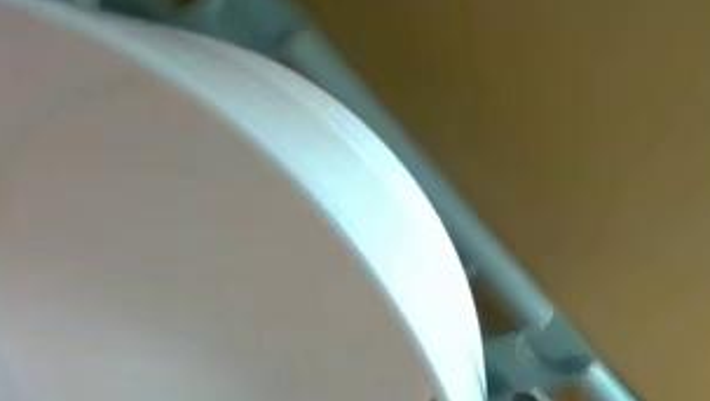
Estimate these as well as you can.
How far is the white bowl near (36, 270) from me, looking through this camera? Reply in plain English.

About 14.2 centimeters from the camera.

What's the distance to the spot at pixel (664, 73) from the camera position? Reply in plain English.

I'd say 34.7 centimeters.

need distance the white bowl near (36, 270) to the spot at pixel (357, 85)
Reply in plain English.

approx 18.2 centimeters

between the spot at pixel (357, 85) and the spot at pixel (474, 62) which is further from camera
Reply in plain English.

The spot at pixel (474, 62) is the more distant one.

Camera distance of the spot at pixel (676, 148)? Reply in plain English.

About 37.5 centimeters from the camera.

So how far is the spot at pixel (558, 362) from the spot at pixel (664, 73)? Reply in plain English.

Approximately 14.5 centimeters.

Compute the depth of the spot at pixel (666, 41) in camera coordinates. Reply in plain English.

Roughly 33.4 centimeters from the viewpoint.

